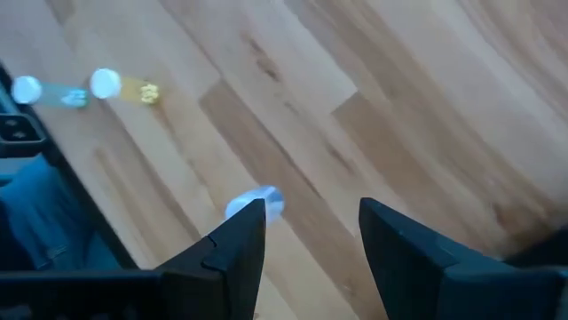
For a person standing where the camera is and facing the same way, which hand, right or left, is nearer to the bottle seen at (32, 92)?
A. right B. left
B.
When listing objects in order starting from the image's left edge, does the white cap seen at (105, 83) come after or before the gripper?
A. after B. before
B.
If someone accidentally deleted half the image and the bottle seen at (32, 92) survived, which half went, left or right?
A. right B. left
A.
